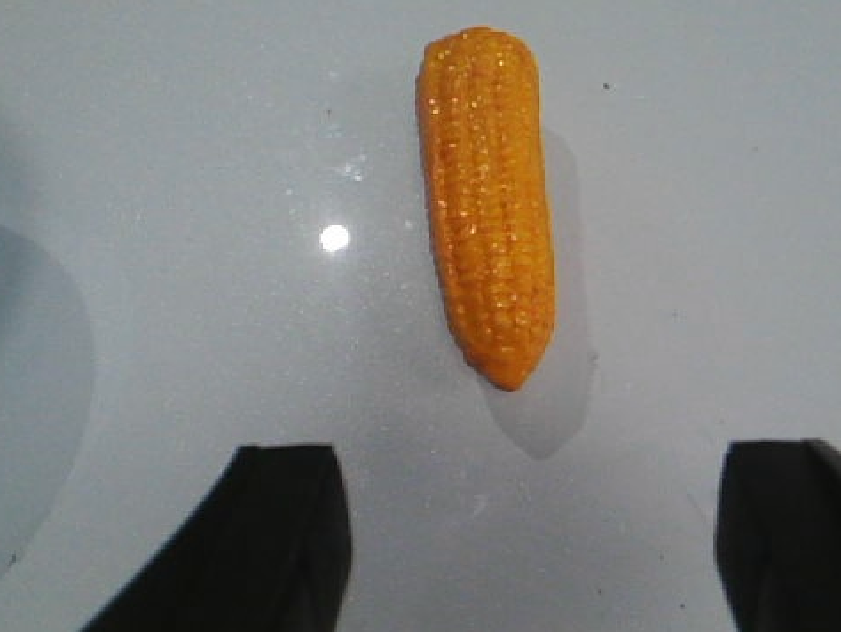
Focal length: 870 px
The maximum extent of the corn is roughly 12.9 cm.
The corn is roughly 3.9 cm across.
